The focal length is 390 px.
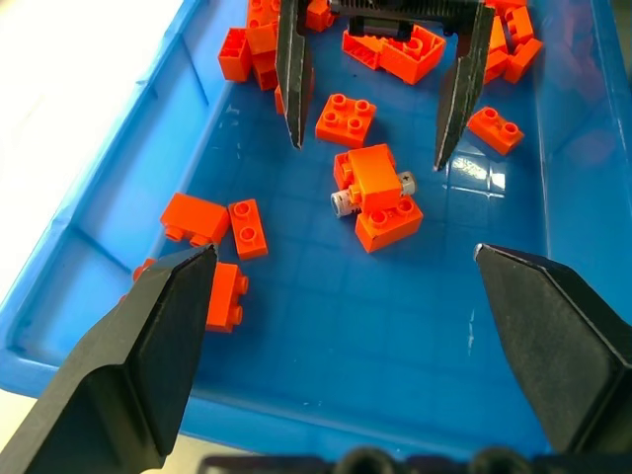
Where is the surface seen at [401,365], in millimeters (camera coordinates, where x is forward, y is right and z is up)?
(182, 41, -60)

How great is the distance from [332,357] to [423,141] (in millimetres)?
143

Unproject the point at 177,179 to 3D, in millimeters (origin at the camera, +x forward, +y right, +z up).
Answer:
(221, -78, 33)

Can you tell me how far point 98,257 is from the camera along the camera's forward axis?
16.7 centimetres

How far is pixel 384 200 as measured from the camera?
188 millimetres

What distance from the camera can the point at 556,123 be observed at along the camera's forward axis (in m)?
0.226

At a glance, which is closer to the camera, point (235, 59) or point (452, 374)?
point (452, 374)

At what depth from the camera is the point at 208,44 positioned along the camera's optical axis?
23.4cm

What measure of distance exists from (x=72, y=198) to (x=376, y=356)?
0.486 feet

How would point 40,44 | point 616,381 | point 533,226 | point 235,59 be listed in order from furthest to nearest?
point 40,44
point 235,59
point 533,226
point 616,381

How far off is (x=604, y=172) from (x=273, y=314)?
0.551 feet

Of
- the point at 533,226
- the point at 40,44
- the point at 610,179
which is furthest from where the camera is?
the point at 40,44

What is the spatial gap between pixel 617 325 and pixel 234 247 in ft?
0.564

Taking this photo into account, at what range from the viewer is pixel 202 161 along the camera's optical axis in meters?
0.235

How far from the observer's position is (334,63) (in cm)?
27.3

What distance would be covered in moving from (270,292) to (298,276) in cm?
1.7

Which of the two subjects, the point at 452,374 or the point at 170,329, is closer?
the point at 170,329

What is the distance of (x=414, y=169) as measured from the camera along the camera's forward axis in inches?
9.17

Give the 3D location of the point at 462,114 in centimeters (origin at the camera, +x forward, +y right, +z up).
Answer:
(17.7, 6.7, 5.6)

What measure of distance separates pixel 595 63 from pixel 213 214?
0.700 feet

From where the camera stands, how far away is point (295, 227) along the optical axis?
0.706ft

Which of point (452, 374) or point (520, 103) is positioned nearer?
point (452, 374)

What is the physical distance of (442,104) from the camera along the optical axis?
0.188 meters
